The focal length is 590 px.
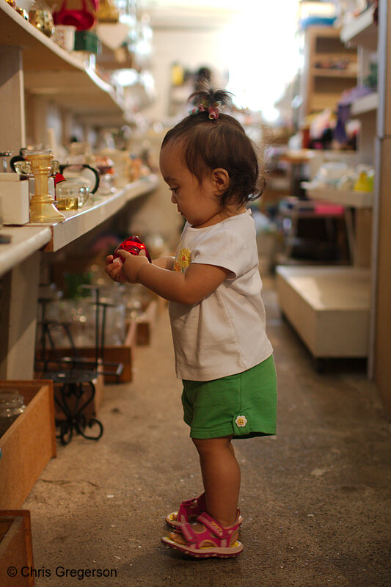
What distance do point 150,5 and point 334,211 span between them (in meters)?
4.41

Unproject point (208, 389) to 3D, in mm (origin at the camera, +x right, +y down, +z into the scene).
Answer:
(30, 219, 1358)

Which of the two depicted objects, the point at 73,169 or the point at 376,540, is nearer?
the point at 376,540

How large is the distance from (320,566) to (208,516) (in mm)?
275

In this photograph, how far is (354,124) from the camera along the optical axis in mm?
4668

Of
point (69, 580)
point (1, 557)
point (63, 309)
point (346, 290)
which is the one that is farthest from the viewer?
point (346, 290)

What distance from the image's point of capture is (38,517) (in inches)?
60.8

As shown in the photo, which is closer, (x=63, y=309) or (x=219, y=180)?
(x=219, y=180)

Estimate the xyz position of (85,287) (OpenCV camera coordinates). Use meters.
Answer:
(-0.52, -0.03, 2.79)

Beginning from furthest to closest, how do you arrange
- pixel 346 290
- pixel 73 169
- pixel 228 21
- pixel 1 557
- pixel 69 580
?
pixel 228 21 → pixel 346 290 → pixel 73 169 → pixel 69 580 → pixel 1 557

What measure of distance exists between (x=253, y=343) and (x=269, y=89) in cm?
912

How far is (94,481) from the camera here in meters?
1.75

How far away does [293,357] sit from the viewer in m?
3.08

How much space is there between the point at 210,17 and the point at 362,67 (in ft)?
18.7

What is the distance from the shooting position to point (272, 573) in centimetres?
133

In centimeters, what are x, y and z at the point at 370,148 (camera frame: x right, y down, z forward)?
(115, -95, 390)

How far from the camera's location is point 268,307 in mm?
4320

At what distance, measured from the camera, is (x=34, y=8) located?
6.10ft

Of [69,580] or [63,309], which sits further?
[63,309]

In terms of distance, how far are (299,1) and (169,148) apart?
6.83 meters

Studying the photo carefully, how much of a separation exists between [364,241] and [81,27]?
96.4 inches

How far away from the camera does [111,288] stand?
2.93m

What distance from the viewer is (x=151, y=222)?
5219mm
